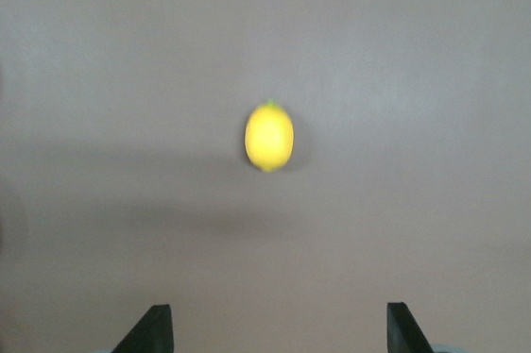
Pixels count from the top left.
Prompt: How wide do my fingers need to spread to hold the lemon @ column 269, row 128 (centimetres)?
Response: roughly 6.2 centimetres

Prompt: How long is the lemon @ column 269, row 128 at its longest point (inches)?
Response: roughly 3.5 inches

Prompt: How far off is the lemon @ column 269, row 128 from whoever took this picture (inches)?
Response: roughly 17.9 inches

